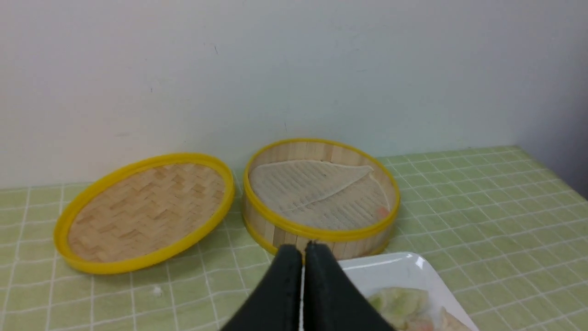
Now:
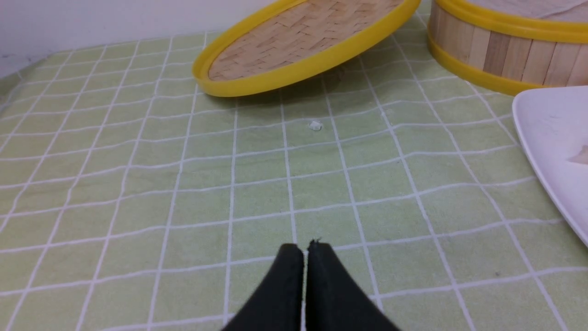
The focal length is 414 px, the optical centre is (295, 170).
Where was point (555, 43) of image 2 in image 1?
[309, 239]
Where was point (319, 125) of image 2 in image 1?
[160, 291]
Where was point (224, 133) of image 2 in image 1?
[82, 300]
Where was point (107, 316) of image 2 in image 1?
out of view
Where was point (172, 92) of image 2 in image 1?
[33, 256]
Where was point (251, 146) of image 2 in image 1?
[105, 313]
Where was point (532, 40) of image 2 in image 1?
[296, 235]
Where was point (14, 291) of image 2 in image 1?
out of view
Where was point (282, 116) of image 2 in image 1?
[131, 283]
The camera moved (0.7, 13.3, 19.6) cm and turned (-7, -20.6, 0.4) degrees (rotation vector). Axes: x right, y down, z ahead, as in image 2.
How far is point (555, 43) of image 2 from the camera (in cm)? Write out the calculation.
Match in image 1: (309, 239)
Lens distortion: small
Without the rotation = (309, 239) rotated by (7, 20.6, -0.4) degrees = (466, 190)
Parallax in y = 190 - 43 = 147 px
Pixels from centre = 190 - 170 = 20 px
Depth = (focal length * move down - pixels from centre * move ahead) / parallax = (414 * 13.3 - 20 * 19.6) / 147 = (5506.2 - 392) / 147 = 5114.2 / 147 = 34.8 cm
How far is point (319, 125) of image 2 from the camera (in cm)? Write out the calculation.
Match in image 1: (160, 291)
Lens distortion: small
Without the rotation = (160, 291) rotated by (7, 20.6, -0.4) degrees = (316, 233)
Parallax in y = 233 - 125 = 108 px
Pixels from centre = 233 - 170 = 63 px
Depth = (focal length * move down - pixels from centre * move ahead) / parallax = (414 * 13.3 - 63 * 19.6) / 108 = (5506.2 - 1234.8) / 108 = 4271.4 / 108 = 39.5 cm
